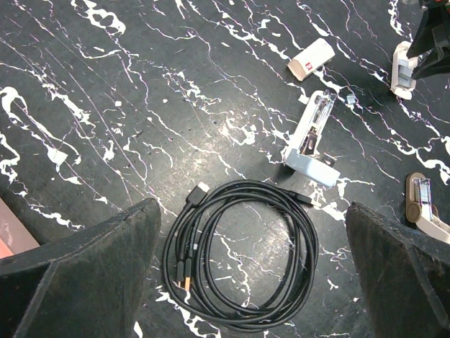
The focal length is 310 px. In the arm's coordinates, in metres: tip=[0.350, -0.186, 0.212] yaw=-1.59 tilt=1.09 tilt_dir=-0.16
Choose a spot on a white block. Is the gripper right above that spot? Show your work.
White block: pixel (317, 55)
Where the gripper would land: (205, 218)
Gap right in the image ~ 0.126 m
Gap up in the image ~ 0.198 m
Image right, in the arm's axes = (cos(yaw), sin(yaw)) = (cos(-1.59), sin(-1.59)) = (-0.019, -1.000)
Image up, in the arm's axes = (-sin(yaw), cos(yaw)) = (1.000, -0.019)
Move = gap right * image right + gap up * image up = 0.126 * (-0.019, -1.000) + 0.198 * (1.000, -0.019) = (0.196, -0.130) m
New position = tip + move = (0.350, -0.186) + (0.196, -0.130) = (0.546, -0.316) m
Distance to move = sqrt(0.196**2 + (-0.130)**2) = 0.235 m
Lined up (within 0.02 m)? 0.235 >= 0.02, so no
